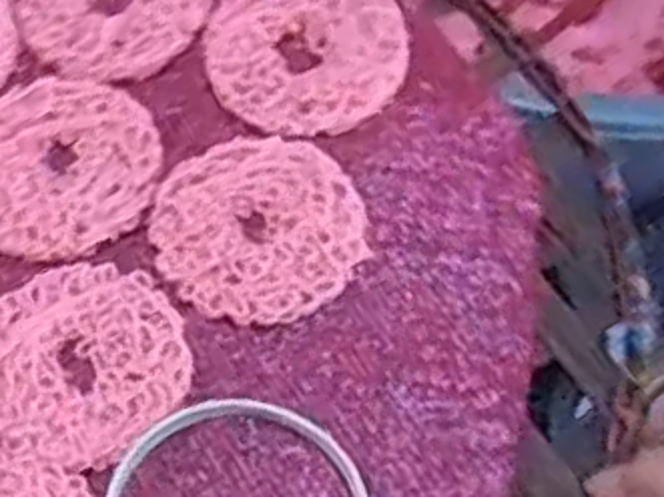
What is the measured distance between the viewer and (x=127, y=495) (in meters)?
0.410

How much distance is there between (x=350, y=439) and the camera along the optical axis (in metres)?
0.431

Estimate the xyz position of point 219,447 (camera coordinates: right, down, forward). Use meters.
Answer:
(-0.040, 0.071, 0.423)

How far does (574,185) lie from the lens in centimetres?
48.9

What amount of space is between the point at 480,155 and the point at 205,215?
11.2cm

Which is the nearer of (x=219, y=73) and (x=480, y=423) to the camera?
(x=480, y=423)

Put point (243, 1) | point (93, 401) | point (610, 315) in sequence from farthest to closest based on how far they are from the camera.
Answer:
point (243, 1) → point (610, 315) → point (93, 401)

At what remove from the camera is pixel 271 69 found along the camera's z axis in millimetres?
499

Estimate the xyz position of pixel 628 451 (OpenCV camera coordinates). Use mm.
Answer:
(102, 72, 439)

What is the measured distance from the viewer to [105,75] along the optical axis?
492 mm

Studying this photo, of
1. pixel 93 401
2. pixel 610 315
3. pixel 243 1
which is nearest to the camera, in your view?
pixel 93 401

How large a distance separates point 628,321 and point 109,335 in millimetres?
191

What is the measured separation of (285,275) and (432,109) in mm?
99

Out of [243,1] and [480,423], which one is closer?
[480,423]

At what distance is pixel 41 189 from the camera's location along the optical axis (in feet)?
1.519

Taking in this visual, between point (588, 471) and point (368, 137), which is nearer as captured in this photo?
point (588, 471)

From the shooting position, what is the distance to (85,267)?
0.450 metres

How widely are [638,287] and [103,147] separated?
21.0cm

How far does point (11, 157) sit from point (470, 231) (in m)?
0.182

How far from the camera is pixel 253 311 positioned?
0.446 meters

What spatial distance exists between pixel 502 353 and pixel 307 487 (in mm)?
88

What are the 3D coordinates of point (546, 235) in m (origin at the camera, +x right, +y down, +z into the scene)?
(0.081, -0.004, 0.481)

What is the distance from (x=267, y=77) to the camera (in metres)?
0.497
